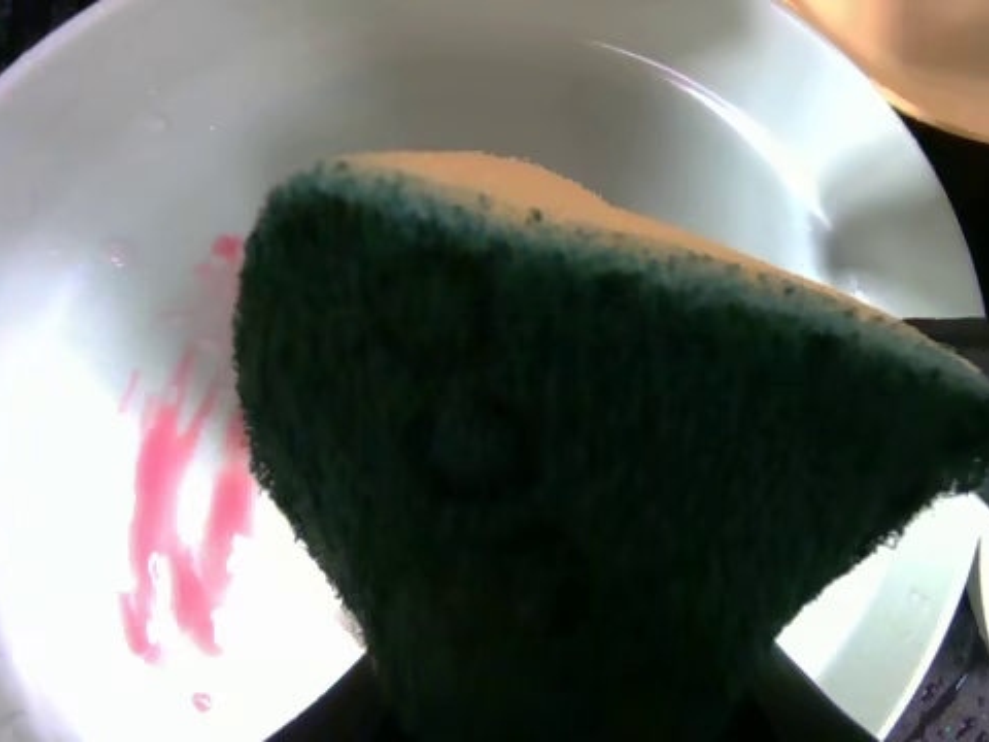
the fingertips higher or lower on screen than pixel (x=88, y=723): higher
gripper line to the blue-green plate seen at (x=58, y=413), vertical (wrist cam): up: 2 cm
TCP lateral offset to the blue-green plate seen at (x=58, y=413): left: 8 cm
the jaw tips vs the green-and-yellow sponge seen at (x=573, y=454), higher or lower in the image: lower
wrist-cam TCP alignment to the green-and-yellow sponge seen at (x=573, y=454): right: 0 cm, then up: 4 cm
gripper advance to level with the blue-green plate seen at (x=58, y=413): 2 cm
